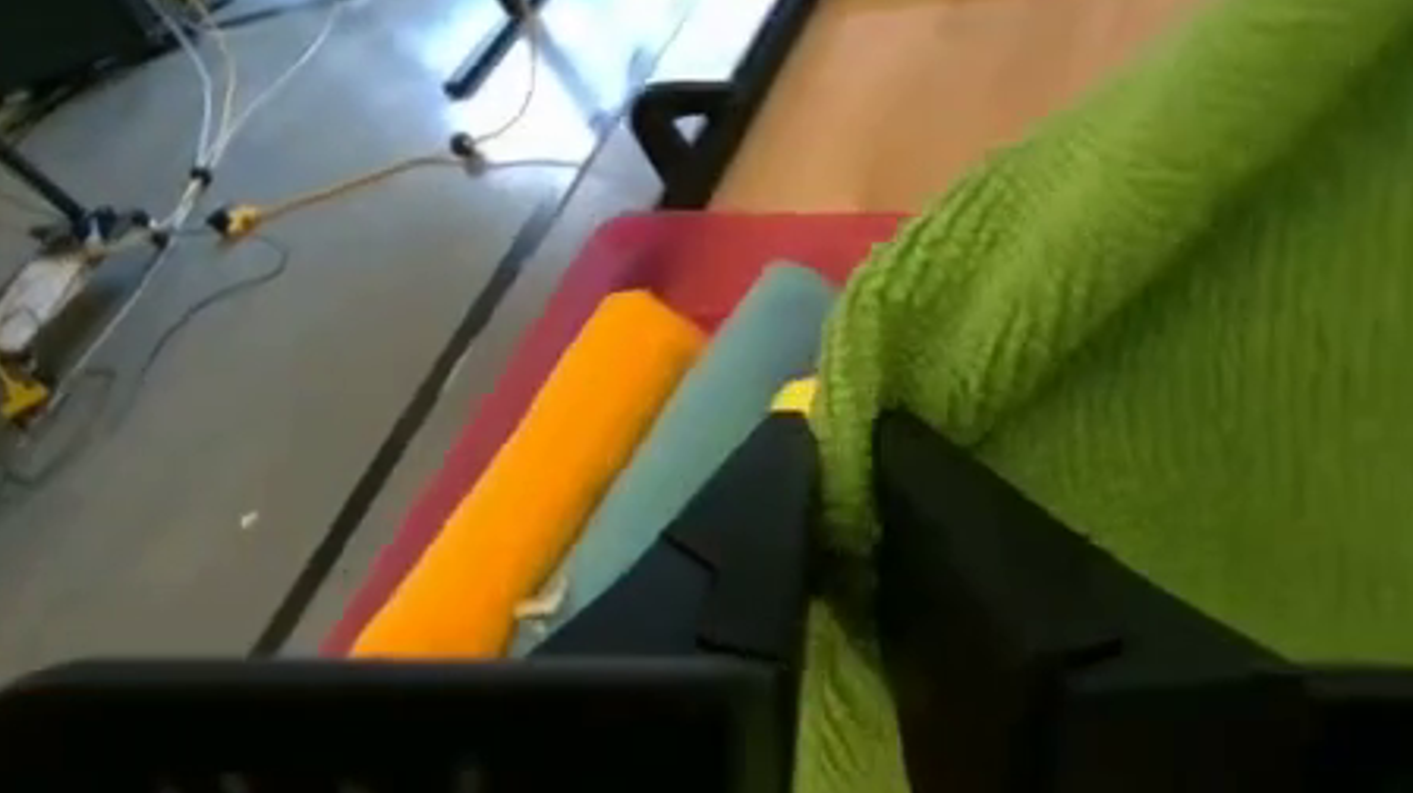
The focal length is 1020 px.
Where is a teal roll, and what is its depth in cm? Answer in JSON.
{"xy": [756, 360], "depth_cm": 43.5}
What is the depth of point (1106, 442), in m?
0.117
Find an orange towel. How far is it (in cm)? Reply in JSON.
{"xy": [511, 530], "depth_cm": 41.4}
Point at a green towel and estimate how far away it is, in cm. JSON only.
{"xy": [1323, 313], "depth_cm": 11.6}
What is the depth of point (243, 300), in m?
2.614
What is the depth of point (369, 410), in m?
2.082
